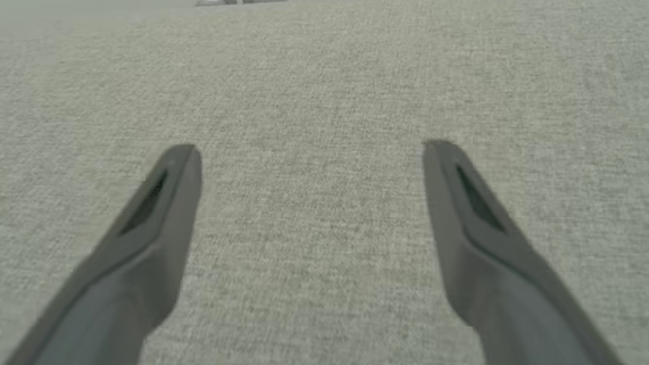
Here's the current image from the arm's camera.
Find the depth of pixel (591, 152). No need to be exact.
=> roughly 7 inches
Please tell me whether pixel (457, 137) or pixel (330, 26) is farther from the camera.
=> pixel (330, 26)
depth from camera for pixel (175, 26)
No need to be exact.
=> roughly 12 inches
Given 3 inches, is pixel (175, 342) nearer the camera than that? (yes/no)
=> no
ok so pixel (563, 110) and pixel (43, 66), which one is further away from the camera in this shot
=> pixel (43, 66)
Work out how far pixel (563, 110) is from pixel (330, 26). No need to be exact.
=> roughly 5 inches
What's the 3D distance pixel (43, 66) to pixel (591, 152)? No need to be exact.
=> roughly 11 inches
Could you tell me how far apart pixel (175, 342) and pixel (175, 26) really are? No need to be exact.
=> roughly 8 inches
